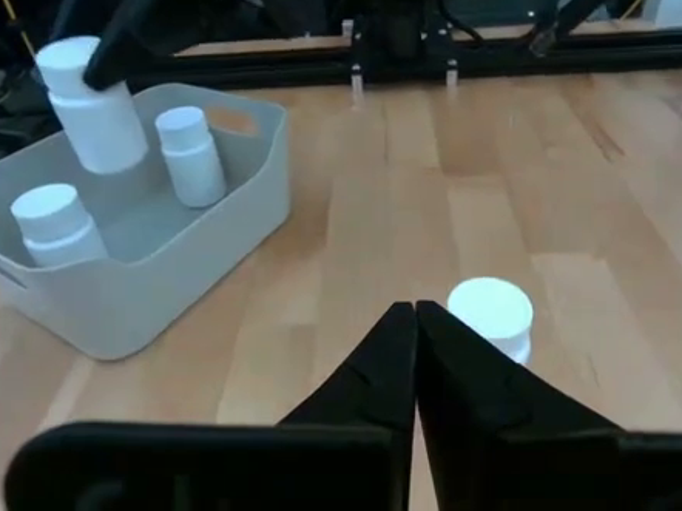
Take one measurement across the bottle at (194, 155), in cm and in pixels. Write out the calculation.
Physical span ≈ 3.7 cm
Opposite edges: (166, 165), (215, 149)
Apparent span = √((215 − 166)² + (165 − 149)²) = 52 px
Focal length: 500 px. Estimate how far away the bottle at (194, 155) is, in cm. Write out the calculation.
Depth = focal length × physical span / apparent span = 500 × 3.7 / 52 = 35.6 cm
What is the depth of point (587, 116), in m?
0.483
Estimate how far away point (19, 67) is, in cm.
248.0
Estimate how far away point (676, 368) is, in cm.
26.2
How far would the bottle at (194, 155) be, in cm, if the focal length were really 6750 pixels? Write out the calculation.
Depth = focal length × physical span / apparent span = 6750 × 3.7 / 52 = 480.3 cm
